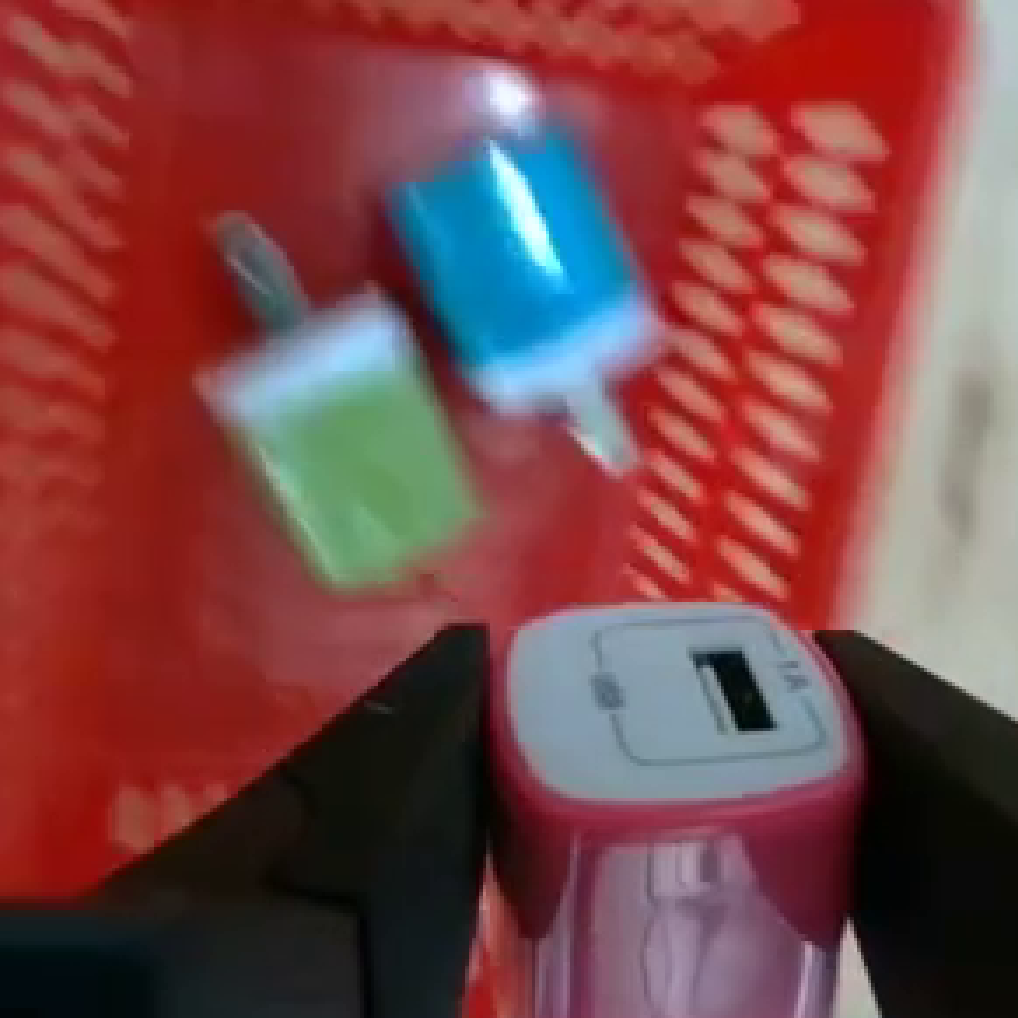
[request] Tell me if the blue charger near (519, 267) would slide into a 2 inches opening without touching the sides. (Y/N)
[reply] Y
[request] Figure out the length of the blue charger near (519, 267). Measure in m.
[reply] Approx. 0.054 meters
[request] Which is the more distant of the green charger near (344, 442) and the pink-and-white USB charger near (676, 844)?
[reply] The green charger
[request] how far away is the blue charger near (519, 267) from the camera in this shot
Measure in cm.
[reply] Approx. 15.8 centimeters
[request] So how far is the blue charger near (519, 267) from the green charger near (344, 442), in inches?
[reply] Approx. 1.3 inches
